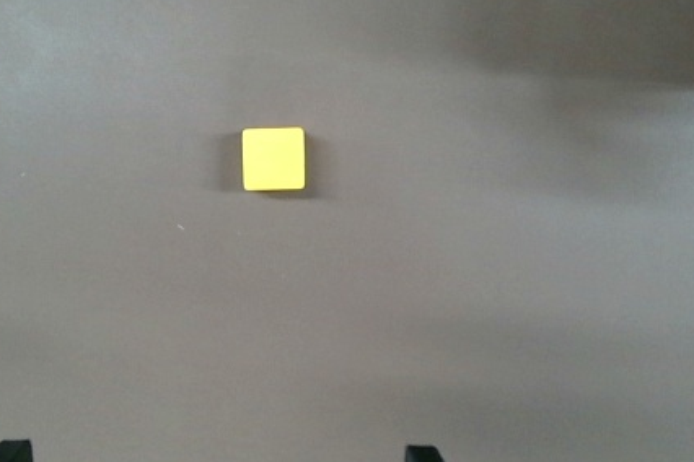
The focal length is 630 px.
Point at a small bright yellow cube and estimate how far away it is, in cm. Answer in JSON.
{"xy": [274, 152], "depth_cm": 51.0}
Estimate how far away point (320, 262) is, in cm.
57.1
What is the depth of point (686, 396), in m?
0.576
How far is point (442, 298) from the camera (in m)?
0.571
